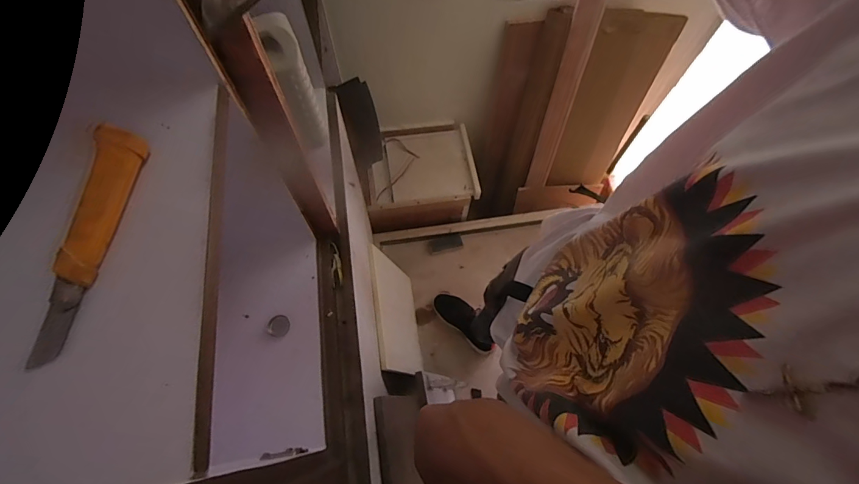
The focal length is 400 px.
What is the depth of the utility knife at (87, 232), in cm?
29.5
